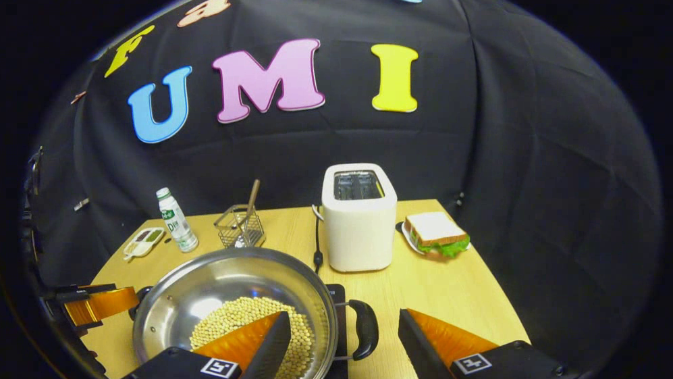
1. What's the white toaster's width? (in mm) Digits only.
110
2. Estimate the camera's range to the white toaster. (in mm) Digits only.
318
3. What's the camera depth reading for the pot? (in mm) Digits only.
263
